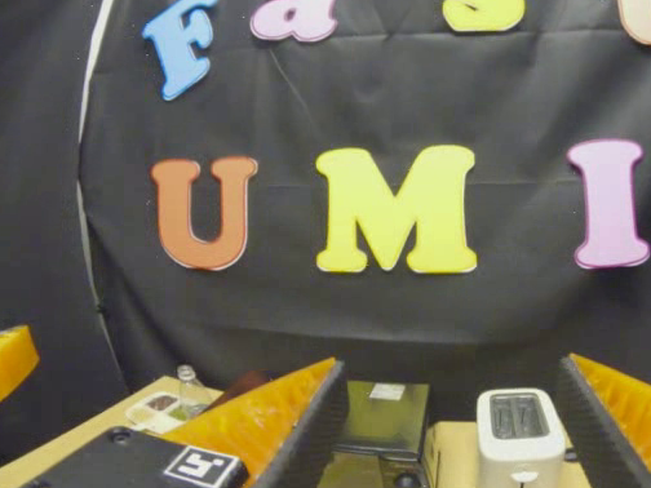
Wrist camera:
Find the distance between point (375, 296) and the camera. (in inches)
It's 32.7 in away.
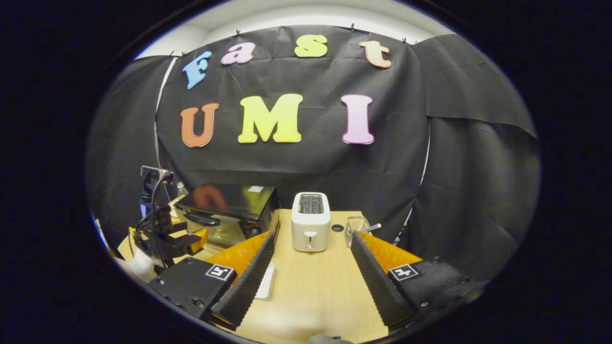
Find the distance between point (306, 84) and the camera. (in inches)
It's 25.3 in away.
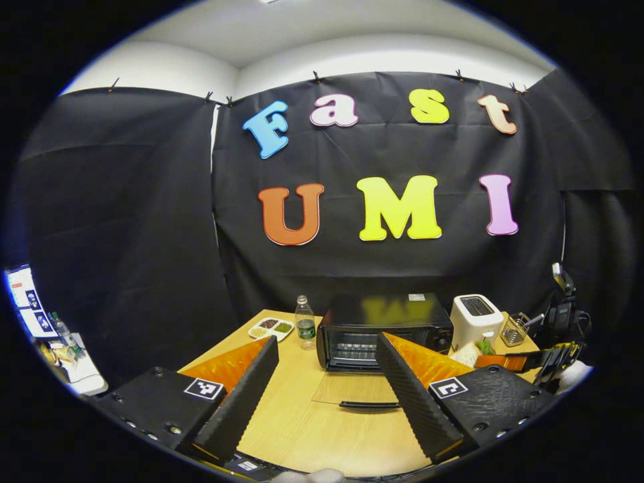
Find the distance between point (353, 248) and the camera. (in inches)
It's 34.3 in away.
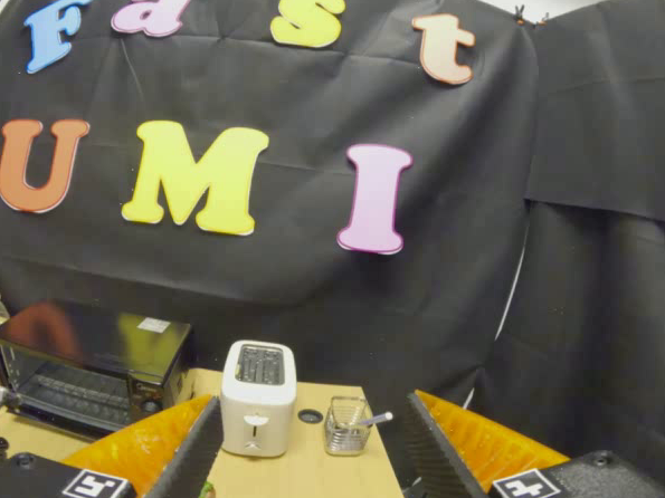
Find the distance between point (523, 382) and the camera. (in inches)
It's 30.8 in away.
